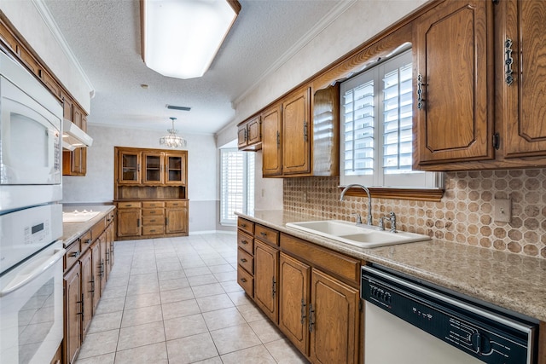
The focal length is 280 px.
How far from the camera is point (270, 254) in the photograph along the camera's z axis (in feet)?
7.92

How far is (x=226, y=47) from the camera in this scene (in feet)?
8.64

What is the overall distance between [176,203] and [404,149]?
563 centimetres

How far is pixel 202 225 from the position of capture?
6973mm

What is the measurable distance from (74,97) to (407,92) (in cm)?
333

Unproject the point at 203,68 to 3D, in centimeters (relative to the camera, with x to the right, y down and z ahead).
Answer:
(-75, -122, 296)

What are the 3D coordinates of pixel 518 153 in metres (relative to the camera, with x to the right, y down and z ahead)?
(0.91, -0.11, 1.02)

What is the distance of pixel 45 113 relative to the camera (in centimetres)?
126

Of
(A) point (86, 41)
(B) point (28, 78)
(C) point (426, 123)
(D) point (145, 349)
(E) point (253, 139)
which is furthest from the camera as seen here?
(E) point (253, 139)

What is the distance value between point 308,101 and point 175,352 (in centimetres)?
229

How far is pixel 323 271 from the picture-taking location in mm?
1699

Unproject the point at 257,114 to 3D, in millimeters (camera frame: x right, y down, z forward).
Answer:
(-199, -850, 3473)

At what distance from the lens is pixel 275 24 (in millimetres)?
2277

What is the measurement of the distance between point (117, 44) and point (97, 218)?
1.69 meters

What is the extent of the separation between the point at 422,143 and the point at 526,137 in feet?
1.36

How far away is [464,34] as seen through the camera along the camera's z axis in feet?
3.92

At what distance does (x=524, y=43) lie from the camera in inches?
39.5

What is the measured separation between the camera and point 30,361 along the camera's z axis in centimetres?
109

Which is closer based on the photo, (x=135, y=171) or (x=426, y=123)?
(x=426, y=123)

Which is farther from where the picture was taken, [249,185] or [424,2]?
[249,185]

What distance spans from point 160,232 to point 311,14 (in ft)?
18.5

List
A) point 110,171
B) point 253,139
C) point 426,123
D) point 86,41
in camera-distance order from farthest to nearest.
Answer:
point 110,171 → point 253,139 → point 86,41 → point 426,123

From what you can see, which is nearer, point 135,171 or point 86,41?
point 86,41
